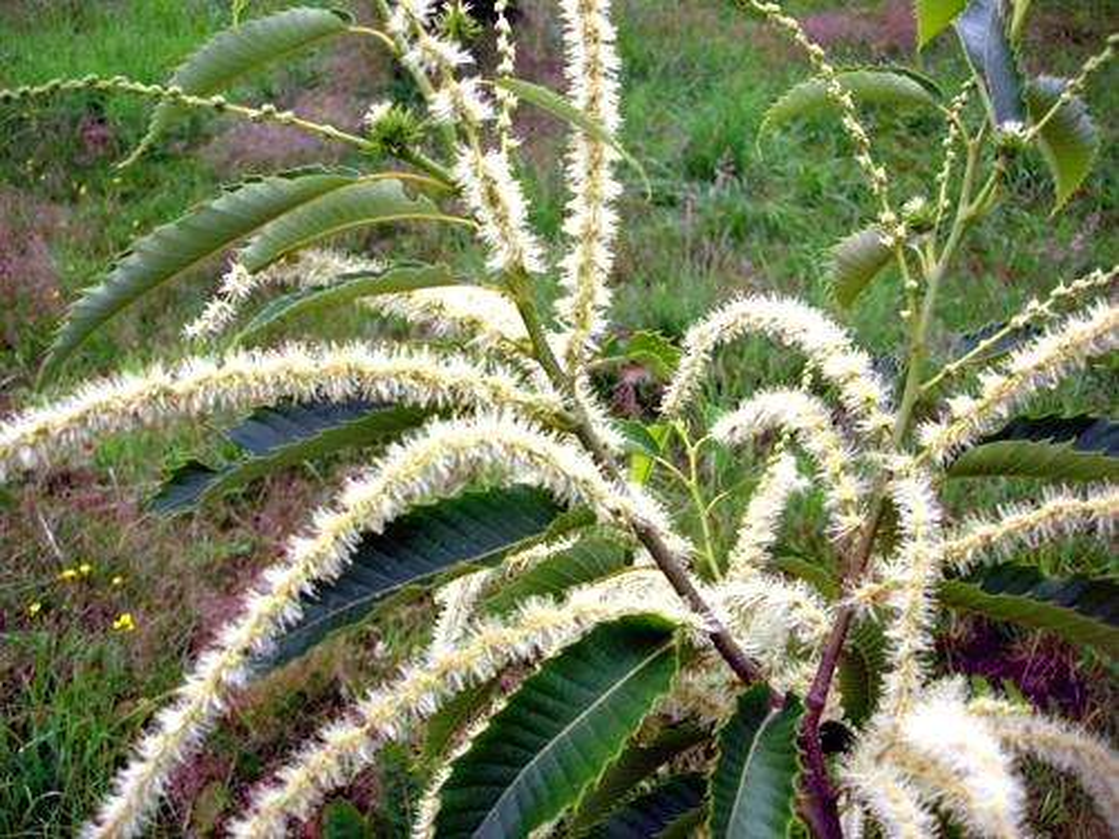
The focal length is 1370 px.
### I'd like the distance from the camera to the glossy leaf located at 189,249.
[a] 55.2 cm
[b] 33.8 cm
[a] 55.2 cm

